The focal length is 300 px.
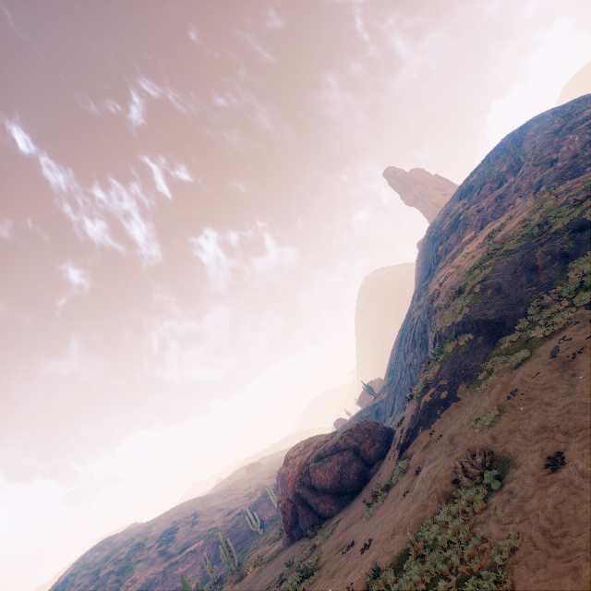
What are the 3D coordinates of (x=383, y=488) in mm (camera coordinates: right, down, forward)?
(4309, 9407, 14438)

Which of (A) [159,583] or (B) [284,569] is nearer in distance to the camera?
(B) [284,569]

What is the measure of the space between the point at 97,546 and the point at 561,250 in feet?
332

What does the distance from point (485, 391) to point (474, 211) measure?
38.8 metres

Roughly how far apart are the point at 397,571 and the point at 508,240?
915 inches

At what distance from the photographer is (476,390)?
13914mm

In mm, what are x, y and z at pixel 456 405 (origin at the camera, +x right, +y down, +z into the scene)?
(7877, 5394, 14445)

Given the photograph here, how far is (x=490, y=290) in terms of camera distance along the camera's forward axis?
17969 millimetres

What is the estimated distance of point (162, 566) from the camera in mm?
50156

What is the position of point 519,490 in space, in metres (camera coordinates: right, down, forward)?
(5.05, 4.40, 6.66)

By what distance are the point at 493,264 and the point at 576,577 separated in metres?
19.9

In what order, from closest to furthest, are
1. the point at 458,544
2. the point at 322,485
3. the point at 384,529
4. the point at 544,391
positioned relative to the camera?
the point at 458,544 → the point at 544,391 → the point at 384,529 → the point at 322,485

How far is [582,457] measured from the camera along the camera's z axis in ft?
19.8

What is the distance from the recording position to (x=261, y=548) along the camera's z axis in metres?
29.9

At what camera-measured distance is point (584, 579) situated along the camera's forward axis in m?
3.95

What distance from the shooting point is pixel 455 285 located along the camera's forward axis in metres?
23.3

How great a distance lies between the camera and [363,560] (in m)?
9.45

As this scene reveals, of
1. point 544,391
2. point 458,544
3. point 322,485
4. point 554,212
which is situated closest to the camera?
point 458,544

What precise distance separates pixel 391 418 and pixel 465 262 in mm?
26797

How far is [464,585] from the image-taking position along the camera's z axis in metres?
5.43

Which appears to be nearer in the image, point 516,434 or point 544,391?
point 516,434

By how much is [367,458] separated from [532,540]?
14.9 meters

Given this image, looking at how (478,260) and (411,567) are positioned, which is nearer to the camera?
(411,567)
